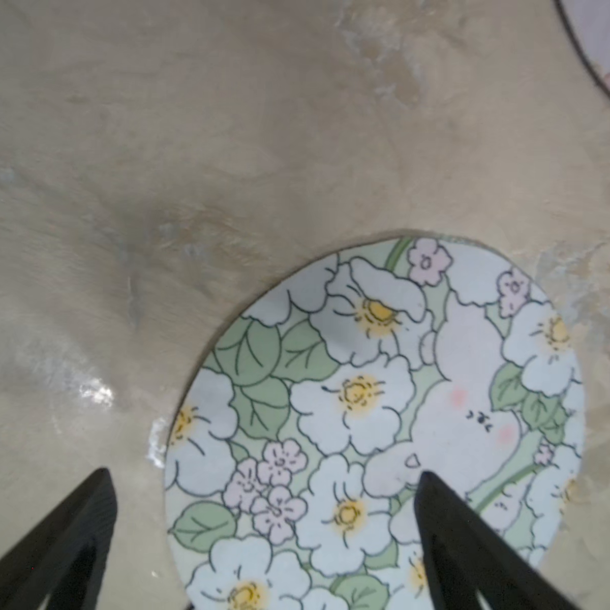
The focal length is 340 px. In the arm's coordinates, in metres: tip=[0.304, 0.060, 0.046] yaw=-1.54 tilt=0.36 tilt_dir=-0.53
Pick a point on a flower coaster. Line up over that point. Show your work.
Flower coaster: at (372, 401)
Going straight down, the gripper lands at: (264, 435)
Error right in the picture: about 0.040 m
Error up in the picture: about 0.008 m
Picture right, in the arm's axes = (cos(yaw), sin(yaw)) = (cos(-1.54), sin(-1.54)) = (0.031, -1.000)
Picture up, in the arm's axes = (-sin(yaw), cos(yaw)) = (1.000, 0.031)
Move = error right * picture right + error up * picture up = 0.040 * (0.031, -1.000) + 0.008 * (1.000, 0.031) = (0.009, -0.040) m
New position = tip + move = (0.304, 0.060) + (0.009, -0.040) = (0.313, 0.020) m
Distance to move = sqrt(0.009^2 + (-0.040)^2) = 0.041 m
Already lined up (within 0.02 m)? 0.041 >= 0.02, so no
